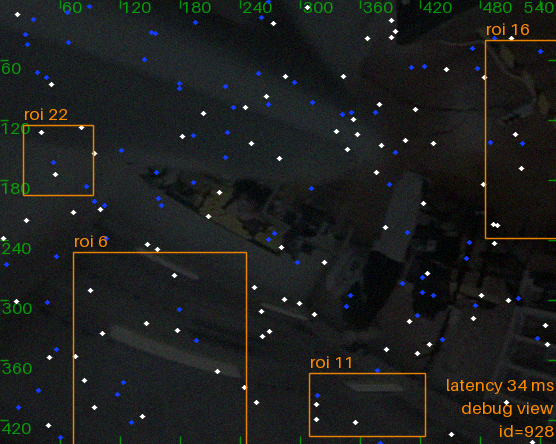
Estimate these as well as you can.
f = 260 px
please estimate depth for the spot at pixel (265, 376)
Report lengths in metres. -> 3.97
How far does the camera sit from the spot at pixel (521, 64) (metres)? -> 0.70
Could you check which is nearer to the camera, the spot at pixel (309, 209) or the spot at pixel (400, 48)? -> spot at pixel (400, 48)
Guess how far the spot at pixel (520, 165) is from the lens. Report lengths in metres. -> 1.30
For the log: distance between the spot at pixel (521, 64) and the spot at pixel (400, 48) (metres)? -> 0.62
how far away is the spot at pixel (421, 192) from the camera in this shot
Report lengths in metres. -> 2.18
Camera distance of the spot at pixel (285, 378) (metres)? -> 4.10
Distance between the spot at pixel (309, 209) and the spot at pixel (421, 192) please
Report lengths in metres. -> 2.24
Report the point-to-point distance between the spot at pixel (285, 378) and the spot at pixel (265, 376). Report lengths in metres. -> 0.33
